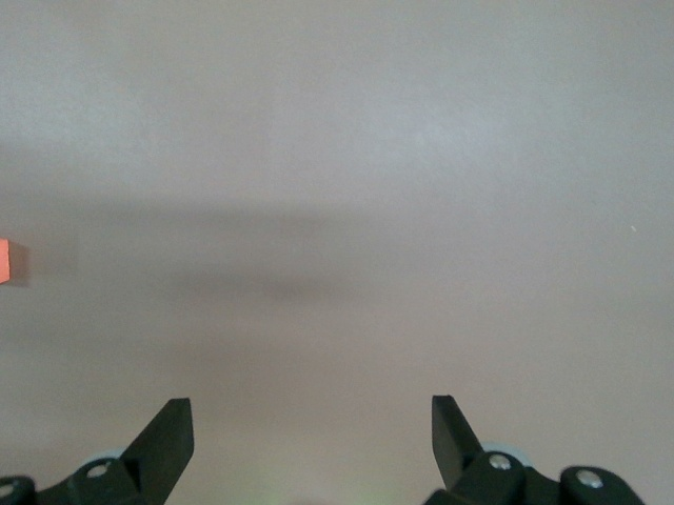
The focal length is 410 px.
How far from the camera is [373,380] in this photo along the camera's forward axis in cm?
62.2

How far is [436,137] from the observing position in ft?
1.764

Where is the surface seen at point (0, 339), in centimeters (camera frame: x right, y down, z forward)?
(-54.5, 13.7, 64.9)

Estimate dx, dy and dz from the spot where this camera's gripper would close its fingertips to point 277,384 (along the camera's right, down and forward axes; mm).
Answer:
(-86, 144, 470)

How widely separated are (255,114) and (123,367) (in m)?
0.448

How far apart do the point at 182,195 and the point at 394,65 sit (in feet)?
1.110

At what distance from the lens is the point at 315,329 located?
0.610 metres

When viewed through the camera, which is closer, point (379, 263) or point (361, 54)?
point (361, 54)

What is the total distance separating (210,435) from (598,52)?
78.2cm

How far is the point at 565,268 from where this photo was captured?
565 millimetres

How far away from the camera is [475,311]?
58.7 cm

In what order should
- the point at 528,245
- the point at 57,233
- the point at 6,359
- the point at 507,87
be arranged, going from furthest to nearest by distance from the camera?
the point at 6,359 > the point at 57,233 > the point at 528,245 > the point at 507,87

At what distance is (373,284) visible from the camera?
58.8 cm

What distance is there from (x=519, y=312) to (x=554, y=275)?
0.234ft

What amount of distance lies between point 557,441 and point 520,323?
207 millimetres

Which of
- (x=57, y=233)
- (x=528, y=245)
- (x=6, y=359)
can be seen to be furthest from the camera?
(x=6, y=359)

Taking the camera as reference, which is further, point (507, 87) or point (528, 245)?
point (528, 245)

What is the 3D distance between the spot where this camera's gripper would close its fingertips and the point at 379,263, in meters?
0.425

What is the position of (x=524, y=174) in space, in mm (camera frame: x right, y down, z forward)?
(247, -107, 540)

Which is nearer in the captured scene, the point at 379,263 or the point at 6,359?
the point at 379,263

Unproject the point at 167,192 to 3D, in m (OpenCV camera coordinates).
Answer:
(-0.244, -0.089, 0.578)

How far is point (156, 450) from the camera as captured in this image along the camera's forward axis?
0.392ft

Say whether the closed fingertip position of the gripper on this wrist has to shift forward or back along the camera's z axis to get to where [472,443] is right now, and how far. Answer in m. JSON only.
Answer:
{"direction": "back", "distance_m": 0.048}

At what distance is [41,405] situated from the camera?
672mm

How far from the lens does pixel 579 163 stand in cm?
53.3

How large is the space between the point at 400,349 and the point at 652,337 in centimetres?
35.9

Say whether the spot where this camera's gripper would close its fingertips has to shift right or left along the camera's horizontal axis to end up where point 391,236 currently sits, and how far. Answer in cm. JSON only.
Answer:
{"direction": "right", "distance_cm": 8.3}
